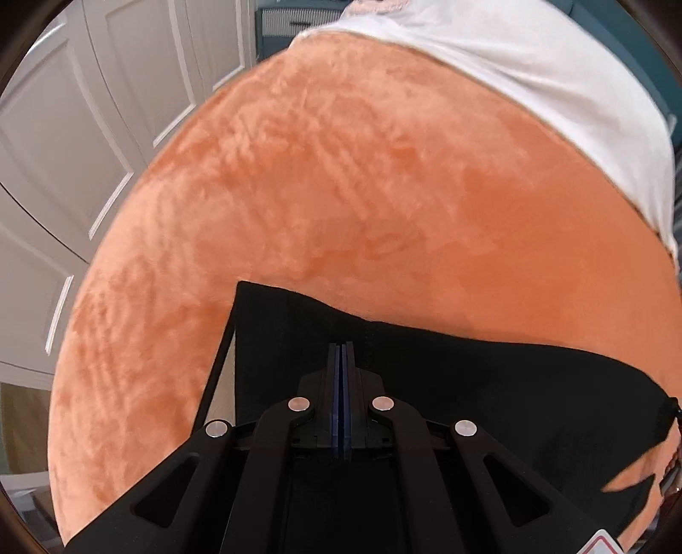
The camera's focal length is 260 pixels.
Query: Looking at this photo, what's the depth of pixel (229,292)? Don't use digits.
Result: Seventeen centimetres
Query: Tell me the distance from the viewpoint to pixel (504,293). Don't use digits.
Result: Twenty centimetres
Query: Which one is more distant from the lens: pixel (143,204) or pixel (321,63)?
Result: Pixel (321,63)
